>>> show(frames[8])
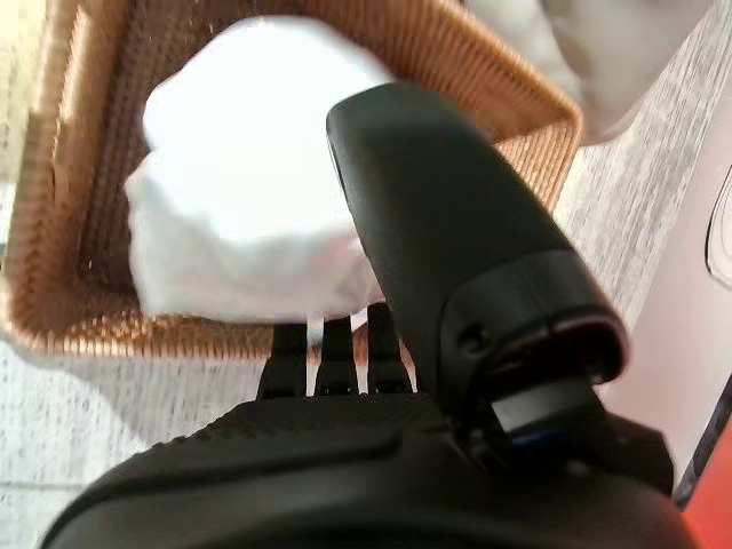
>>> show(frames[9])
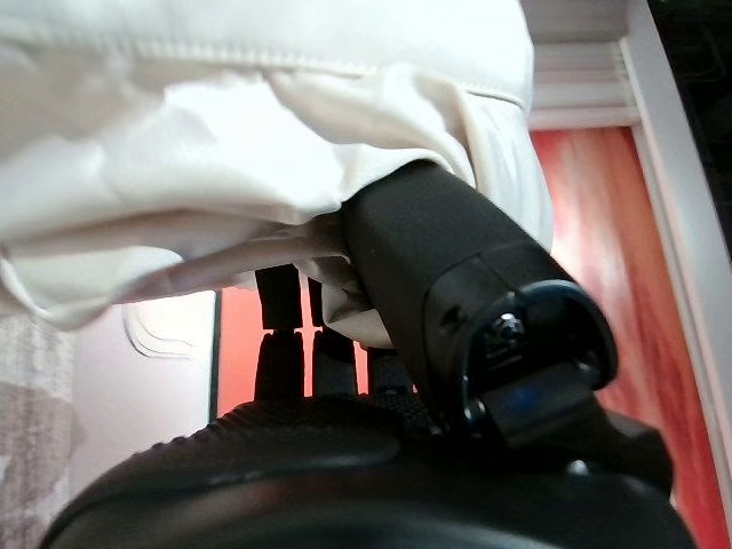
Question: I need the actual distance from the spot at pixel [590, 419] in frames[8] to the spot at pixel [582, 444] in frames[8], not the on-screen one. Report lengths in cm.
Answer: 0.4cm

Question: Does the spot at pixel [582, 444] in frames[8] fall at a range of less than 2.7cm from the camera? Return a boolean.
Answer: False

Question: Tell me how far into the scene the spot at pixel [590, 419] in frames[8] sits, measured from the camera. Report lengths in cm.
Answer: 4.8cm

